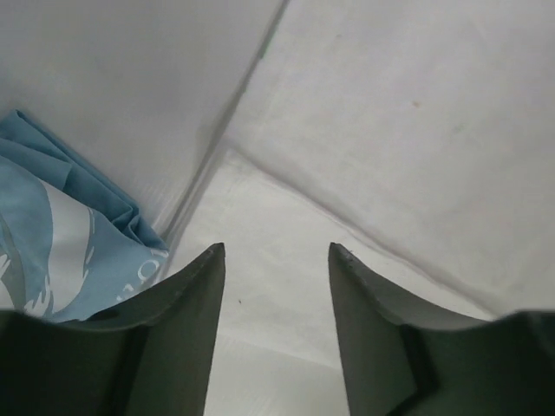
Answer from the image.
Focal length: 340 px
<question>Do you think pixel 428,184 or the light-blue graphic near 52,235 is closer to the camera?</question>
<answer>The light-blue graphic near 52,235</answer>
<question>I want to know how far pixel 78,167 is from the camera. Give it in cm. No need to be exact.</question>
<answer>19 cm</answer>
<question>closer one? pixel 472,227 / pixel 224,113</question>
<answer>Pixel 224,113</answer>
<question>Would you say pixel 208,319 sits under 7 cm away from the camera? True or false?</question>
<answer>False</answer>
<question>What's the z-distance of pixel 369,239 from the camera? Give it in cm. No need to be exact.</question>
<answer>27 cm</answer>
<question>How far into the scene is pixel 301,176, counting from the camera? Give it in cm. No need to be exact.</question>
<answer>23 cm</answer>
<question>Distance of the light-blue graphic near 52,235 relative to pixel 428,184? Give it in cm. No need to be exact.</question>
<answer>25 cm</answer>
